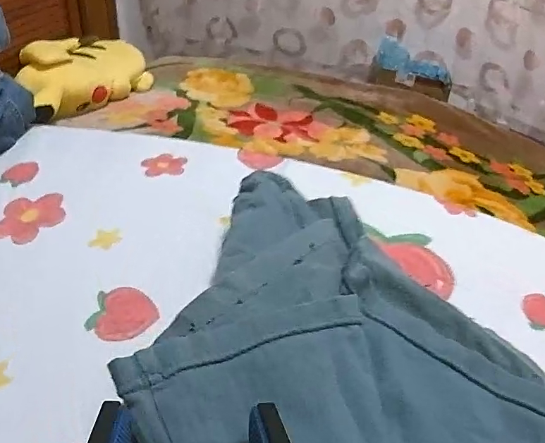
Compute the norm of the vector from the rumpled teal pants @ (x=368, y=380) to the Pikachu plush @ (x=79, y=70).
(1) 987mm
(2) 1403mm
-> 1
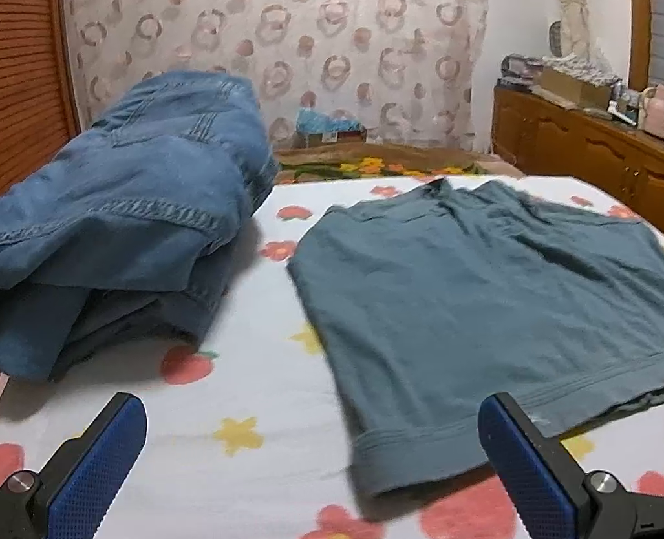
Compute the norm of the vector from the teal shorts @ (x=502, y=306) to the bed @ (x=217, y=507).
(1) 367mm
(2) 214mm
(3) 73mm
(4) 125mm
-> 2
